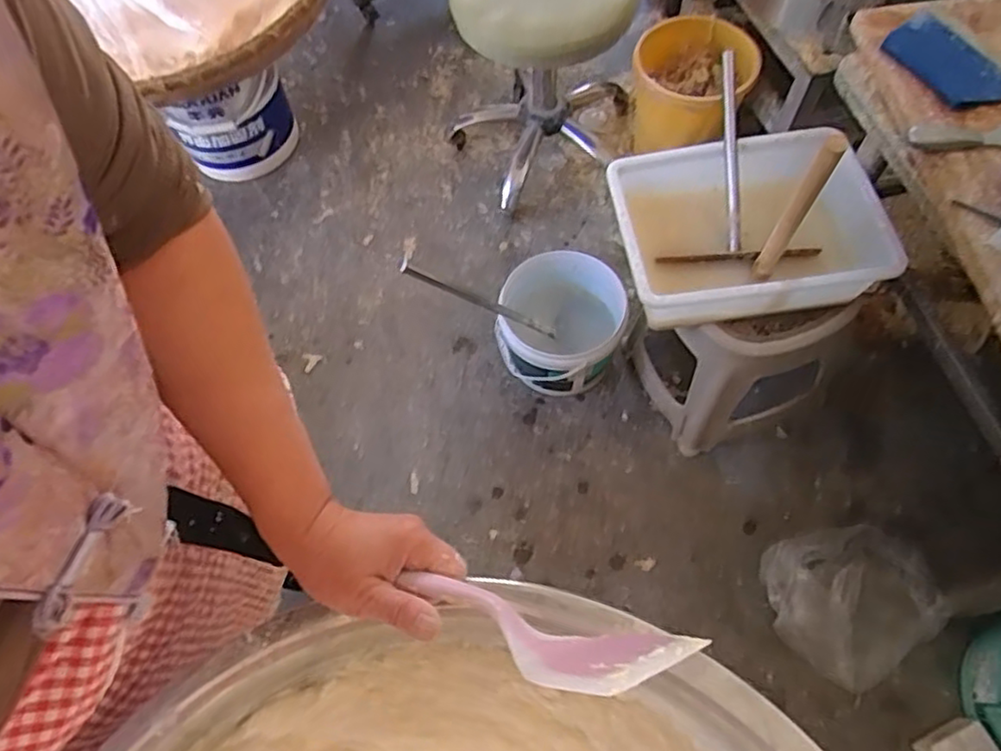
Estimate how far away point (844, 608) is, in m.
0.993
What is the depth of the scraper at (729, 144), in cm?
98.1
